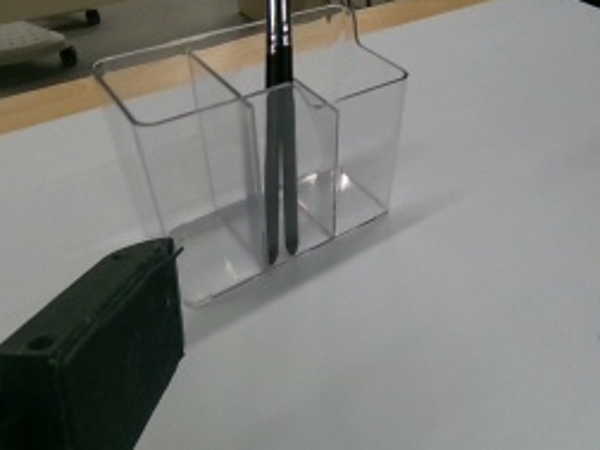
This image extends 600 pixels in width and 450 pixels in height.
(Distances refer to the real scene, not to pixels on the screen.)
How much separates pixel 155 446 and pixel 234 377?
4.0 centimetres

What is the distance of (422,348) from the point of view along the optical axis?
229 mm

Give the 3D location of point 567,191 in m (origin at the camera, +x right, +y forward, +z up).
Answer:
(0.166, 0.308, 0.021)

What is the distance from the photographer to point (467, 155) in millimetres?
338

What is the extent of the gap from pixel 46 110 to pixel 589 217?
403 mm

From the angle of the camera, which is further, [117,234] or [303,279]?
[117,234]

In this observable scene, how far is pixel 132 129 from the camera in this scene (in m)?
0.19

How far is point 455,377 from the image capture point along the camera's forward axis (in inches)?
8.57

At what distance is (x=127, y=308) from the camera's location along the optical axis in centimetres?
7.8

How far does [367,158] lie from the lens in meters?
0.26

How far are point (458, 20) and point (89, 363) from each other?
20.79 inches

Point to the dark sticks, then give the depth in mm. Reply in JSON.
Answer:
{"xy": [275, 127], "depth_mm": 210}

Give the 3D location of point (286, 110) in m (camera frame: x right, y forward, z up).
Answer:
(-0.005, 0.209, 0.046)

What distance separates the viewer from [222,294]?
25.6 centimetres

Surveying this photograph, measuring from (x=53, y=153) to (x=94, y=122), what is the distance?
0.130 feet

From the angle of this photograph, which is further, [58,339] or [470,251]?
[470,251]

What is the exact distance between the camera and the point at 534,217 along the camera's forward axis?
0.29 metres

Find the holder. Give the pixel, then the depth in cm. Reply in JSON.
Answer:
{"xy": [191, 151], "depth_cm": 19.7}

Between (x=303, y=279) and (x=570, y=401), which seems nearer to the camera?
(x=570, y=401)
